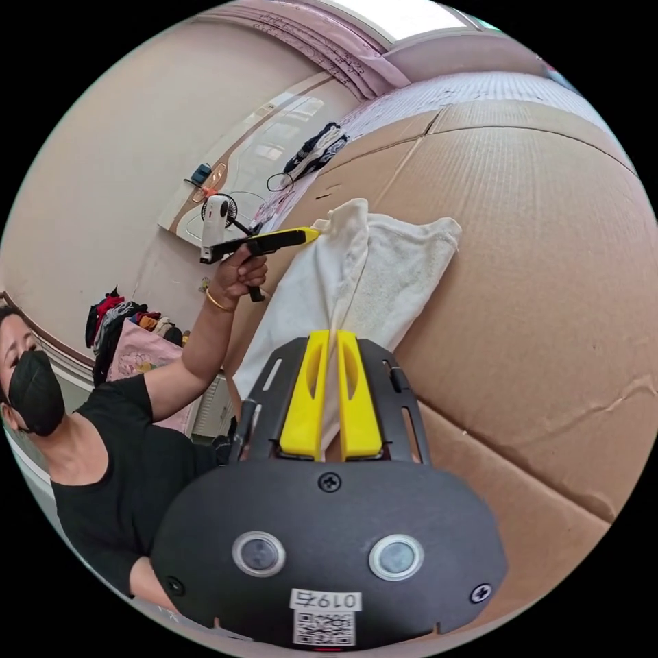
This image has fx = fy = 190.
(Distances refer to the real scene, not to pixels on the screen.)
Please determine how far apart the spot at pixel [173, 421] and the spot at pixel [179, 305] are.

112 cm.

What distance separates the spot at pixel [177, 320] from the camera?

163 cm.

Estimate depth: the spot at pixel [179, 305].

159 cm.

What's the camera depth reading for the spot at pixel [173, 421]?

127 cm.

